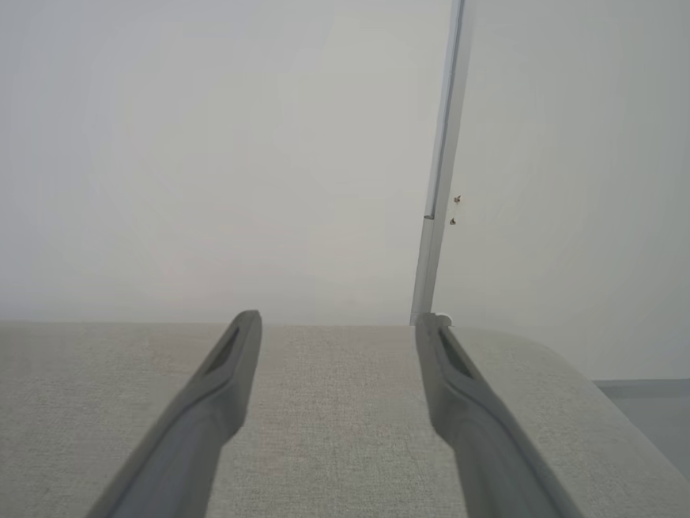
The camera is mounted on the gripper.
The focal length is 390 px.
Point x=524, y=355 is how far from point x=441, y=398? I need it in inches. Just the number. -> 17.0
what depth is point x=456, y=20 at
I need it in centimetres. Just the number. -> 53.3
